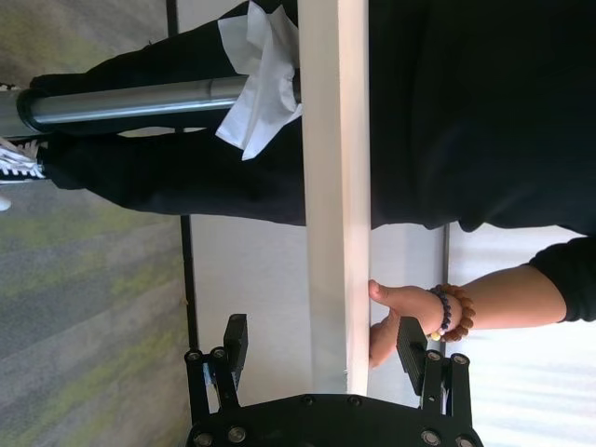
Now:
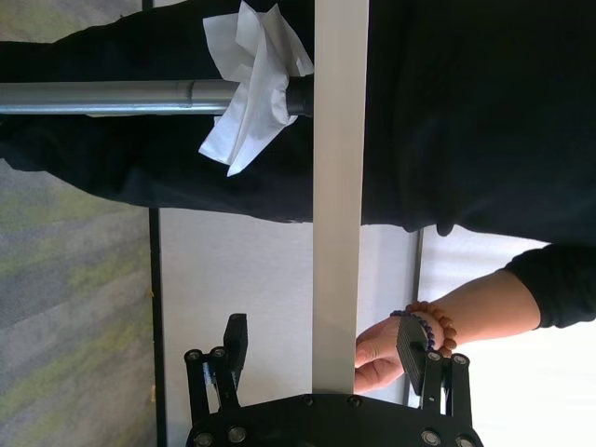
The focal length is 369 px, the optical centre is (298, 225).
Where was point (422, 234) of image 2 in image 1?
[448, 233]
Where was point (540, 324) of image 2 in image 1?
[566, 317]
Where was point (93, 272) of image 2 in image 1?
[131, 282]
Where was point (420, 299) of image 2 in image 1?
hidden
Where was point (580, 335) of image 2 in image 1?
out of view
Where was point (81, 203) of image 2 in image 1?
[118, 217]
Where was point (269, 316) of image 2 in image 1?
[299, 320]
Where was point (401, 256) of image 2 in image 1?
[428, 256]
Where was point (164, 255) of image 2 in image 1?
[196, 264]
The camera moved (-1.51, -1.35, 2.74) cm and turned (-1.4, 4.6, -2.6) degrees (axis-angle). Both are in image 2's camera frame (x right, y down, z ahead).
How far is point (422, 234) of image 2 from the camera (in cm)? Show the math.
In image 1: (448, 233)
Lens distortion: small
Without the rotation = (448, 233) rotated by (1.4, -4.6, 2.6) degrees = (414, 230)
Disparity in x = 414 - 422 = -8 px, too small to triangulate
Estimated depth: about 120.5 cm
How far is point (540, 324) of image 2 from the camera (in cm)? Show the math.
In image 1: (566, 317)
Lens distortion: small
Without the rotation = (566, 317) rotated by (1.4, -4.6, 2.6) degrees = (518, 314)
Disparity in x = 518 - 540 = -22 px
Pixels from centre = 518 - 298 = 220 px
Depth = (focal length * move right - pixels from centre * move ahead) / disparity = (369 * (-1.51) - 220 * 2.74) / (-22) = (-557.19 - 602.8) / (-22) = -1159.99 / (-22) = 52.7 cm
